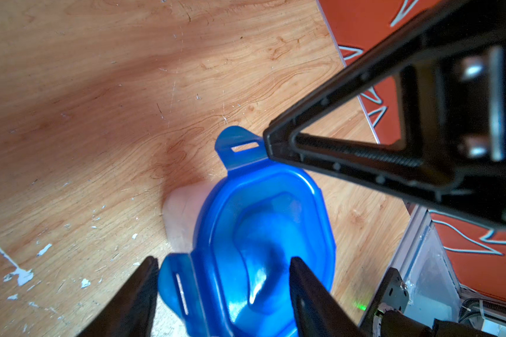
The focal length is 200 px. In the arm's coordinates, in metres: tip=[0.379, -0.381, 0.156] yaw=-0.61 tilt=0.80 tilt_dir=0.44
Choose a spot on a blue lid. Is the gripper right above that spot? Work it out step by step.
Blue lid: at (240, 264)
Where the gripper would land: (227, 266)
Gap right in the image ≈ 0.007 m
Gap up in the image ≈ 0.000 m
Image right, in the arm's axes = (cos(yaw), sin(yaw)) = (cos(-0.61), sin(-0.61)) = (0.820, -0.573)
Image up, in the arm's axes = (-sin(yaw), cos(yaw)) = (0.573, 0.820)
Move = gap right × image right + gap up × image up = 0.007 × (0.820, -0.573) + 0.000 × (0.573, 0.820) = (0.006, -0.004) m
New position = tip + move = (0.379, -0.381) + (0.006, -0.004) = (0.385, -0.385) m
Length of the move = √(0.006² + (-0.004)²) = 0.007 m
Lined up (within 0.02 m)? 0.007 < 0.02, so yes
